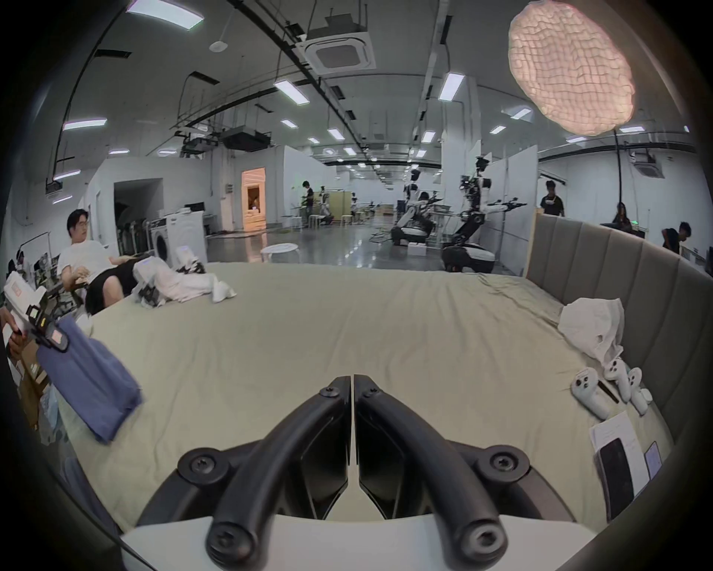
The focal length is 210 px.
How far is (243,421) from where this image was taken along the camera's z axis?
0.838ft

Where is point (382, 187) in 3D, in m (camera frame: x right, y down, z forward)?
(0.823, -3.228, 6.384)

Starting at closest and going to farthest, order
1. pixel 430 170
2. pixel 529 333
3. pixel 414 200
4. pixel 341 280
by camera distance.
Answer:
pixel 529 333 < pixel 341 280 < pixel 414 200 < pixel 430 170

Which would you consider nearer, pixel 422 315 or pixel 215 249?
pixel 422 315

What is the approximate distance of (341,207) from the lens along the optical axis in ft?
21.49

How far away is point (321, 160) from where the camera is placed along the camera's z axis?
6719mm

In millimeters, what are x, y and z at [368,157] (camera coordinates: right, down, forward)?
(409, -4443, 6429)

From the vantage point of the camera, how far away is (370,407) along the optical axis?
0.07 m

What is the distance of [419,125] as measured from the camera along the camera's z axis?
17.717ft

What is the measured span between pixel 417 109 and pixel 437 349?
7455 millimetres

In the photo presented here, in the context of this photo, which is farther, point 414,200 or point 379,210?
point 379,210

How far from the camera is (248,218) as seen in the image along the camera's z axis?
666.1 centimetres

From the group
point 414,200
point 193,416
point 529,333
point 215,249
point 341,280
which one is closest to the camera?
point 193,416

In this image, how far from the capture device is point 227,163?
5.64 meters

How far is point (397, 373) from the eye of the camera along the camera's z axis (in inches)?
14.80

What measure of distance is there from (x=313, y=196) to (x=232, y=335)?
22.346 feet

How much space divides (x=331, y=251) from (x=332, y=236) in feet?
4.69

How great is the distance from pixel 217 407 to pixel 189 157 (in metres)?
8.15

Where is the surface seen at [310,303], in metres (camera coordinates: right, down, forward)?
(-0.145, 0.055, 0.639)

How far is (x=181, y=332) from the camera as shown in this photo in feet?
1.44

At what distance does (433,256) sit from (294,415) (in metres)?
3.52

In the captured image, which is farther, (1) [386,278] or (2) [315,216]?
(2) [315,216]

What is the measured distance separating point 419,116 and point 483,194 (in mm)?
5419
